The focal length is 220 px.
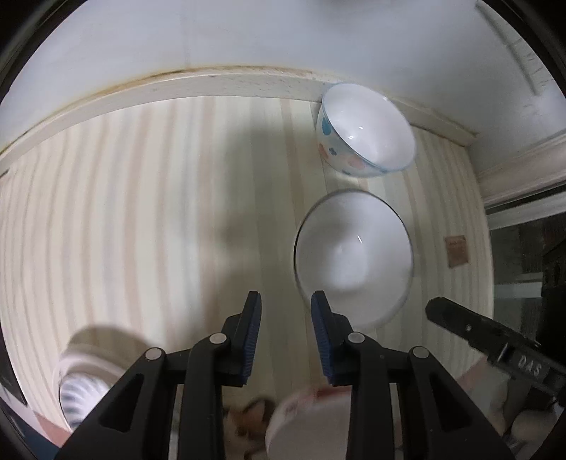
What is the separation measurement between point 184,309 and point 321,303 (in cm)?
14.4

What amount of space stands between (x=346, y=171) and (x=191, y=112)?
0.198m

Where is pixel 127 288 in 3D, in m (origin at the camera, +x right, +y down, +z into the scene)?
(-0.153, 0.049, 0.168)

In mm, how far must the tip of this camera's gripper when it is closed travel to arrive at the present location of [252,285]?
75

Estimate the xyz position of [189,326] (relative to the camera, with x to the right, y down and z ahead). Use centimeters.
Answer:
(-8.9, 8.3, 17.8)

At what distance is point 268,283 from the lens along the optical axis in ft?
0.668

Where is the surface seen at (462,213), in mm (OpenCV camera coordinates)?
(331, -47, 295)

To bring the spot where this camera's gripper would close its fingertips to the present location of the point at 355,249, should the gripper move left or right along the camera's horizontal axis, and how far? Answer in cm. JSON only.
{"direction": "right", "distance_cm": 7.4}

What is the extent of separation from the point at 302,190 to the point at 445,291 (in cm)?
27.1

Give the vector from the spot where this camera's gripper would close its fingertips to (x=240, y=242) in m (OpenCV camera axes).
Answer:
(-0.040, -0.032, 0.072)

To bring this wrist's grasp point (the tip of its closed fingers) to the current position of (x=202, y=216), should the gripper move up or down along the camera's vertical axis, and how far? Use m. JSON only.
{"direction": "up", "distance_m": 0.057}

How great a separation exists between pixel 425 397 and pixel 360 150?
27.4 cm

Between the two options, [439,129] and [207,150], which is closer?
[207,150]

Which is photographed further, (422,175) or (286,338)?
(422,175)

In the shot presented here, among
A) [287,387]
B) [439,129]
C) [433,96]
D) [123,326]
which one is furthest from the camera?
[439,129]

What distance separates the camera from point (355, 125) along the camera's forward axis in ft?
0.847

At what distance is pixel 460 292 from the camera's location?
26.9cm

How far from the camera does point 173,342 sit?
17.2 centimetres

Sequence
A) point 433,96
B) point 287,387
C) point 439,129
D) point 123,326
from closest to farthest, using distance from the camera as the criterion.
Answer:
point 123,326
point 287,387
point 433,96
point 439,129

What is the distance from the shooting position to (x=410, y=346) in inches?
9.10

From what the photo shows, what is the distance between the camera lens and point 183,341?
0.174m

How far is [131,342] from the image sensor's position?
0.159 metres

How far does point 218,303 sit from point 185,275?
0.041 metres

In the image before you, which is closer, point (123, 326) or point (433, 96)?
point (123, 326)

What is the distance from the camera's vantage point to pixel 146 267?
177 mm

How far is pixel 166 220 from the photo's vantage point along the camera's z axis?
7.40 inches

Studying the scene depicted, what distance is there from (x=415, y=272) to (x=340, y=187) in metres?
0.152
